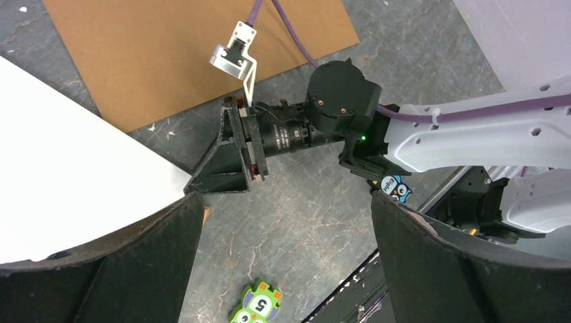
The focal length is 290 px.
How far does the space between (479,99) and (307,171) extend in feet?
0.84

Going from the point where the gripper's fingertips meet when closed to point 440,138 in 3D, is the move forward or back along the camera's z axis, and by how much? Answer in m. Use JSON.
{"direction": "forward", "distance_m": 0.113}

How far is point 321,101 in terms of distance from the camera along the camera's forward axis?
0.26m

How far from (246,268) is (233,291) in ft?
0.11

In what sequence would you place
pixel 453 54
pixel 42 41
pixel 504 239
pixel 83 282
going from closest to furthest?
pixel 83 282, pixel 42 41, pixel 504 239, pixel 453 54

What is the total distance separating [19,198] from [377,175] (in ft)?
1.37

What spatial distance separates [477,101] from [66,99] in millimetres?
449

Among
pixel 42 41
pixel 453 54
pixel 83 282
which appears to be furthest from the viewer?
pixel 453 54

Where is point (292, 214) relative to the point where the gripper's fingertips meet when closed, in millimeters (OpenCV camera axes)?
(5, 59, 288)

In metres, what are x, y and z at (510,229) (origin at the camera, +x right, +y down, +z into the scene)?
(0.304, 0.093, 0.397)

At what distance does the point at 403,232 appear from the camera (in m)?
0.11

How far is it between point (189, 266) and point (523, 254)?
0.393 ft

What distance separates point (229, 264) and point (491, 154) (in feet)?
1.10

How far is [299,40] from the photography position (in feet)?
1.51

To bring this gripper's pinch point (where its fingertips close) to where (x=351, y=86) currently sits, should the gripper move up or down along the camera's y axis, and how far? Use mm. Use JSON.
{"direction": "up", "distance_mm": 88}

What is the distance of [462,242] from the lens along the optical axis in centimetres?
8.2

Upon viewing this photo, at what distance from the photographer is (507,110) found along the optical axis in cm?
21.6

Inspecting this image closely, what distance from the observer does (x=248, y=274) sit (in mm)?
411

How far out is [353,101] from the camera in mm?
264

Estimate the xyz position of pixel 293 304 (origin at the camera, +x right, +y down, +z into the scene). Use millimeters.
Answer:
(5, 210, 427)

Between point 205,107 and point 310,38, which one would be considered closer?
point 205,107

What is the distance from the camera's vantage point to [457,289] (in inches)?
2.87

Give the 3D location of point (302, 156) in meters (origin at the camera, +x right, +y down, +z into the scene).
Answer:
(0.019, -0.009, 0.449)

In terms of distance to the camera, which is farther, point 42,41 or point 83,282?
point 42,41

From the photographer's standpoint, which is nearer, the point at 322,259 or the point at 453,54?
the point at 322,259

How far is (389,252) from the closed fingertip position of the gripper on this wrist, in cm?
5.5

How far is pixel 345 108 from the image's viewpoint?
263mm
